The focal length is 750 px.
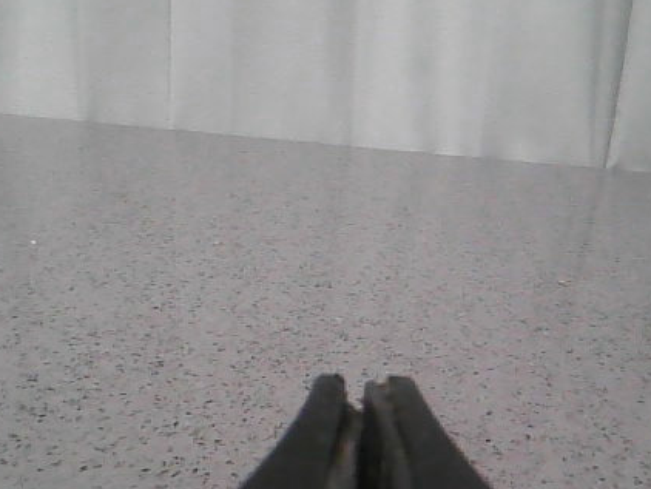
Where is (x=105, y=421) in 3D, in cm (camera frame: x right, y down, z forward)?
(-8.1, 6.6, 28.8)

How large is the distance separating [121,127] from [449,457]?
28.89 inches

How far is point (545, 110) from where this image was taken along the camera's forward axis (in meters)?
0.738

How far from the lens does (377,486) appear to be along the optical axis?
9.9 centimetres

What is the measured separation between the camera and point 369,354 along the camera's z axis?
0.348 meters

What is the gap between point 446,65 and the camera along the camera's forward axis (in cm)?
73.3

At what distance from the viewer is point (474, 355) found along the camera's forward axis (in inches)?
13.85

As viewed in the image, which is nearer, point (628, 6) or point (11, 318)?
point (11, 318)

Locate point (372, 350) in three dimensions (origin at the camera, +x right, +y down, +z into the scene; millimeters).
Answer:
(22, 50, 351)

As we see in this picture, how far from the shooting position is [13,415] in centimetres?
28.9

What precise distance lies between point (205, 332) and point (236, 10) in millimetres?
456

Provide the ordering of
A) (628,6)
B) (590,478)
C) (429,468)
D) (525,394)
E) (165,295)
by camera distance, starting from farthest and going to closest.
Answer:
(628,6) → (165,295) → (525,394) → (590,478) → (429,468)

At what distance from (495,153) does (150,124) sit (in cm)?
34.8

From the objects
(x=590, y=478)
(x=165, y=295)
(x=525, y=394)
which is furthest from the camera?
(x=165, y=295)

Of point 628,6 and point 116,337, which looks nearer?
point 116,337

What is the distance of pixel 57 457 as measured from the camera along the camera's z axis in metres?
0.266

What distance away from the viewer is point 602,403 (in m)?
0.317

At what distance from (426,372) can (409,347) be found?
0.024 metres

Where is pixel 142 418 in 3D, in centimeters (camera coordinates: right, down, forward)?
(-6.9, 6.6, 29.1)

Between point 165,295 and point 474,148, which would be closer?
point 165,295

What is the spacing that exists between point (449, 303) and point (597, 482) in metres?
0.154

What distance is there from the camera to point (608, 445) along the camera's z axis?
0.948 feet

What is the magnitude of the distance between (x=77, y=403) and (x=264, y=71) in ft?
1.664
